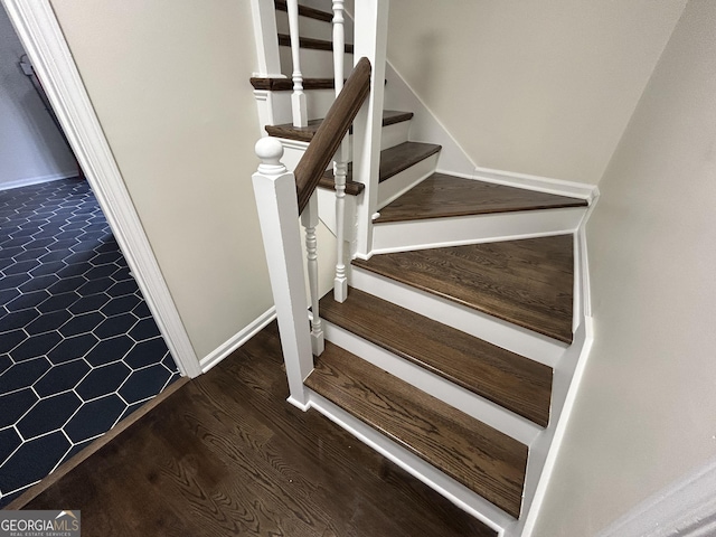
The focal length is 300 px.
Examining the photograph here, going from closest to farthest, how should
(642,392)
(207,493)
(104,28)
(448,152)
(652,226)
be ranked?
1. (642,392)
2. (652,226)
3. (104,28)
4. (207,493)
5. (448,152)

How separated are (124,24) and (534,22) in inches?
66.4

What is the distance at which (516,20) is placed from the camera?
144 centimetres

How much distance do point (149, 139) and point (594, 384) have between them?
4.94ft

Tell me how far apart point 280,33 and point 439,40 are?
0.86 metres

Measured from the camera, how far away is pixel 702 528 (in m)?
0.29

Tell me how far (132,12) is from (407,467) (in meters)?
1.78

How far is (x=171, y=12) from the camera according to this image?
0.99 meters

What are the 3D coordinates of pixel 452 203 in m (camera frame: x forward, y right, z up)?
(1.44, 0.46, 0.32)

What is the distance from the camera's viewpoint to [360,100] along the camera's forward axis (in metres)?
0.96

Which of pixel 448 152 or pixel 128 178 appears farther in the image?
pixel 448 152

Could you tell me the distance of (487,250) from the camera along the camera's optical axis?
4.72ft

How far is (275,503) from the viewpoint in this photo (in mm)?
1023

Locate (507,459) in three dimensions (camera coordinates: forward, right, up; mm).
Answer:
(964, 487, -622)

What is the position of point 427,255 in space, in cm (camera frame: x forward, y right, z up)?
(138, 33, 6)

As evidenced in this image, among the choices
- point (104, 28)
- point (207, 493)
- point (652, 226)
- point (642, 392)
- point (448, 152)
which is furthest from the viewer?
point (448, 152)

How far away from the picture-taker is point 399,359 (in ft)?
3.71

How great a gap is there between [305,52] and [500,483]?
1.97 metres

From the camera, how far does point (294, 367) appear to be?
1154 millimetres

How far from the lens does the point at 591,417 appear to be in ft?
2.05

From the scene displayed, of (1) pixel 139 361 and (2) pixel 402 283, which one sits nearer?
(2) pixel 402 283

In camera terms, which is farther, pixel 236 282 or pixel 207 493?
pixel 236 282

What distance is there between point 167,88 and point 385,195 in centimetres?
93
